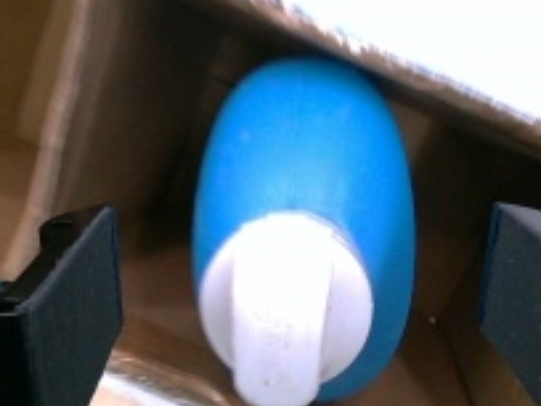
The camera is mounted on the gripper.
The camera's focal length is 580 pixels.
1. Next: depth of the spot at [78, 152] minus depth of the spot at [14, 317].
Approx. 106 millimeters
2. Next: depth of the spot at [152, 67] minus depth of the spot at [72, 394].
Approx. 132 millimeters
3. Next: depth of the spot at [107, 232] minus depth of the spot at [27, 333].
Approx. 31 millimeters
4. Distance of the spot at [72, 370] from the lens?
Approx. 80 millimeters
5. Tell me the distance between the spot at [78, 152] and the spot at [14, 317].
Approx. 113 millimeters
